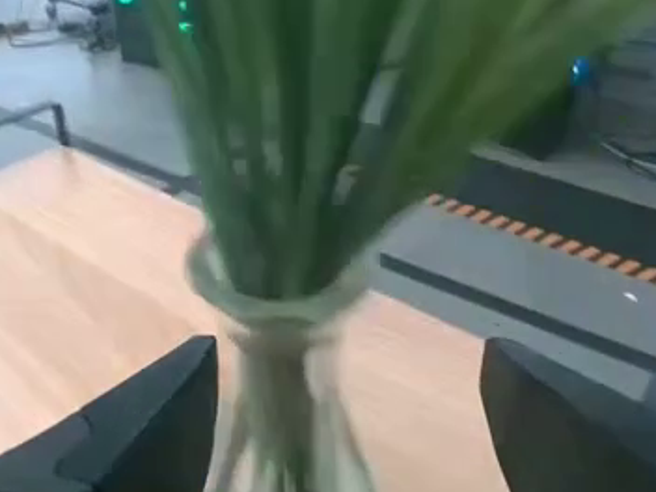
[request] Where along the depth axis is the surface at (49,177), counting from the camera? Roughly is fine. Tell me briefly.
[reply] 39 cm, roughly.
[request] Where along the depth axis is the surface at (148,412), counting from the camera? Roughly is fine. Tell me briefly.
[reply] 7 cm, roughly.
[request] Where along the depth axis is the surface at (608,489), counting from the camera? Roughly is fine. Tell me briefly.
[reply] 7 cm, roughly.
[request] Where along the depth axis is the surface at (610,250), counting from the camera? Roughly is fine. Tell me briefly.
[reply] 235 cm, roughly.
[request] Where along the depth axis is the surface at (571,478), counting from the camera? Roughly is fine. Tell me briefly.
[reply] 8 cm, roughly.
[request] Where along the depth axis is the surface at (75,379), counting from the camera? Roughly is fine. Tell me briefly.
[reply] 25 cm, roughly.
